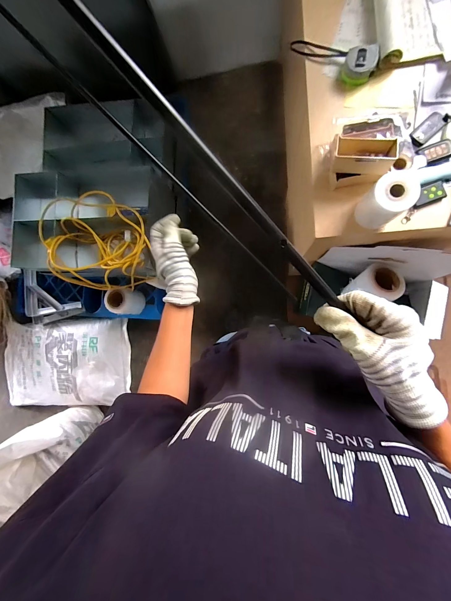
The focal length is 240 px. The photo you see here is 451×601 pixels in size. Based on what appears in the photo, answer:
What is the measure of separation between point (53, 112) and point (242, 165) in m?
0.85

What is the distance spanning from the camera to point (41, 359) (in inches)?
49.06

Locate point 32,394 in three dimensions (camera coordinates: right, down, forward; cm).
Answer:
(-103.3, 50.5, 129.8)

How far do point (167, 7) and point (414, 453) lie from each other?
170.4 centimetres

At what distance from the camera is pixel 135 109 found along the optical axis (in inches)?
40.83

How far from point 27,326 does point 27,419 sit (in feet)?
1.77

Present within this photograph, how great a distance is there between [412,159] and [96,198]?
1.07 m

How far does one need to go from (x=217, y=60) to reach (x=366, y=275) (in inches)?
52.55

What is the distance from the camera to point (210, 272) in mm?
1226

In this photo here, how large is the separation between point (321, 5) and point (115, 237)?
0.92 m

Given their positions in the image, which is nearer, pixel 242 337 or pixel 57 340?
pixel 242 337

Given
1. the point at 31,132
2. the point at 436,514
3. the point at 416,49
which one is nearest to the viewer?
the point at 436,514

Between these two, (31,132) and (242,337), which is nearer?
(242,337)

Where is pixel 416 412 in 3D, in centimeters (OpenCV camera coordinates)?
(16.6, 9.7, 21.0)

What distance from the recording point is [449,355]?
1154mm

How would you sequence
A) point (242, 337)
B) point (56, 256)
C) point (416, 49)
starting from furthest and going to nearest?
point (56, 256) > point (416, 49) > point (242, 337)

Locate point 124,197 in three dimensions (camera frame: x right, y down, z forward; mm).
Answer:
(-494, -502, 1180)

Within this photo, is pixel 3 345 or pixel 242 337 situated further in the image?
pixel 3 345

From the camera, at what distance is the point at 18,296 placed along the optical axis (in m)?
1.27

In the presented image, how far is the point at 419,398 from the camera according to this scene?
20.8cm

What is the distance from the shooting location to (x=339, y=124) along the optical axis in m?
0.50

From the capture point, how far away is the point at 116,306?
1.10 m

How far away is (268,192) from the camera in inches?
49.76
